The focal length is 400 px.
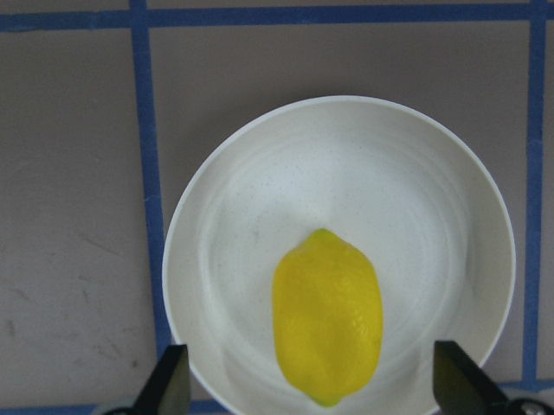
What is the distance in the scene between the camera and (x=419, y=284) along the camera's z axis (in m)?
0.249

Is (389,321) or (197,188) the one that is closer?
(197,188)

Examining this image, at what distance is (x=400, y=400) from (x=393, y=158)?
146 mm

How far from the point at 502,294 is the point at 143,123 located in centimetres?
23.1

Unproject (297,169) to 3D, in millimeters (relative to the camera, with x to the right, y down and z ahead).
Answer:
(11, -23, 237)

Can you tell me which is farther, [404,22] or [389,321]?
[389,321]

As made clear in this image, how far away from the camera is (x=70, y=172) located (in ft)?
0.776

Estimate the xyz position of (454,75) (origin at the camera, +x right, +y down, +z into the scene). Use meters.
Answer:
(0.103, -0.078, 0.236)

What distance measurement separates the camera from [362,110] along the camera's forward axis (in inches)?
8.56

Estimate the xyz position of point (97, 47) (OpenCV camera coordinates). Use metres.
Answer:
(-0.103, -0.091, 0.228)

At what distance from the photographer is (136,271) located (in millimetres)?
246

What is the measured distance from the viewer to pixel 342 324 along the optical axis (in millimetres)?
200

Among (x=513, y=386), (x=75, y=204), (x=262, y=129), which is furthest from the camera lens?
(x=513, y=386)

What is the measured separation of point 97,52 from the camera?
0.228 metres

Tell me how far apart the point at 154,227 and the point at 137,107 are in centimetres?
7.1

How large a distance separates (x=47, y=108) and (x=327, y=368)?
21.2 centimetres

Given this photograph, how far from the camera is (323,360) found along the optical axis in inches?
7.95

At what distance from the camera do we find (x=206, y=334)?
0.781ft

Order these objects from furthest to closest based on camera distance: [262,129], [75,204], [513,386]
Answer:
1. [513,386]
2. [75,204]
3. [262,129]

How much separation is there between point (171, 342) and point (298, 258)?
0.101 meters

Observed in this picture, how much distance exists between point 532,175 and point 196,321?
8.72 inches

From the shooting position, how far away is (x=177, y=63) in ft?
0.755
